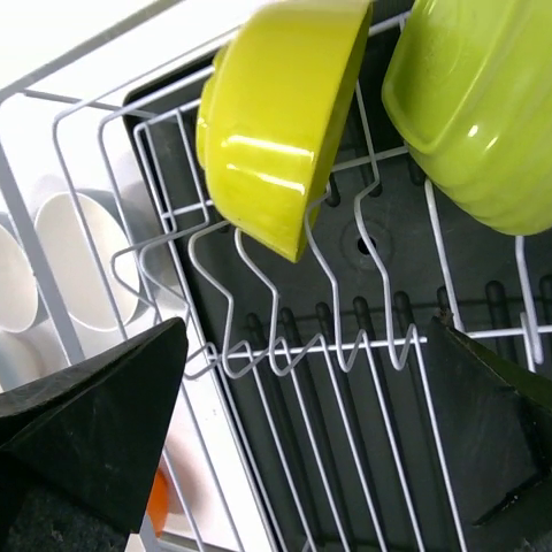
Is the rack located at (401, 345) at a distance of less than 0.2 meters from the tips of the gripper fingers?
yes
